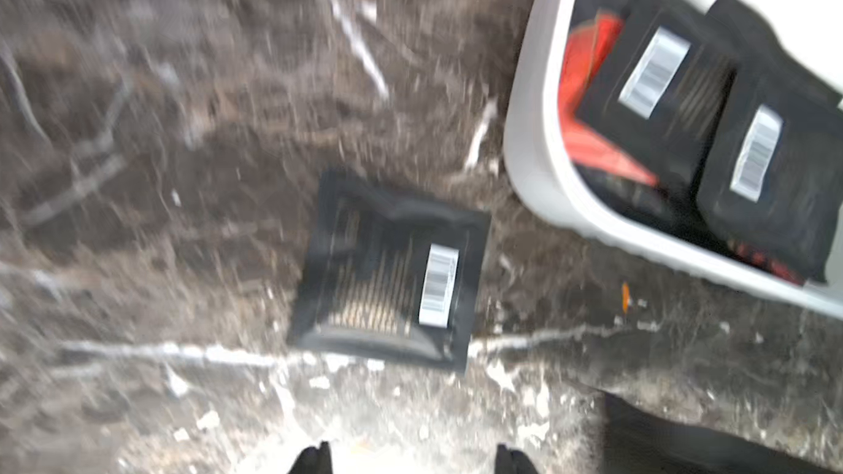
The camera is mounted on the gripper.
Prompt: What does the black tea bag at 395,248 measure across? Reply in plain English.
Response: The breadth of the black tea bag at 395,248 is about 3 inches.

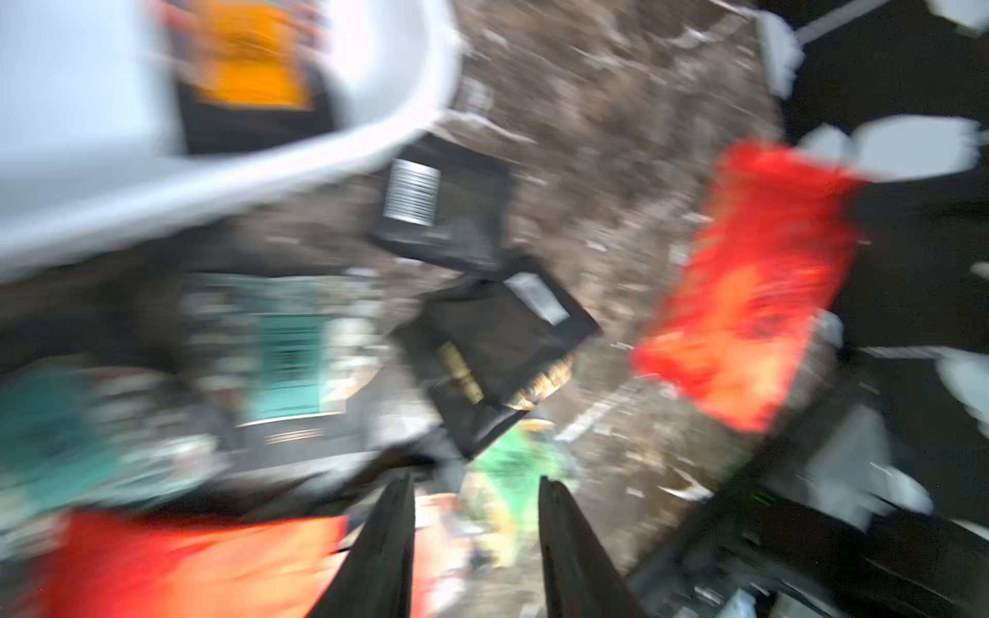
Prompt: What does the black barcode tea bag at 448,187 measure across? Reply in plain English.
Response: The breadth of the black barcode tea bag at 448,187 is about 3 inches.

